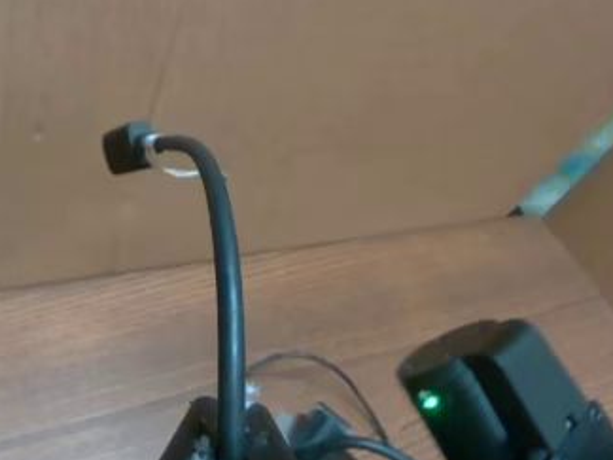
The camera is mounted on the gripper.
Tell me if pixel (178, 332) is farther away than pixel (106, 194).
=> Yes.
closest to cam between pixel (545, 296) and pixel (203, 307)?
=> pixel (203, 307)
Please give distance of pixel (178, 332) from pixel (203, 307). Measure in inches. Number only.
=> 1.9
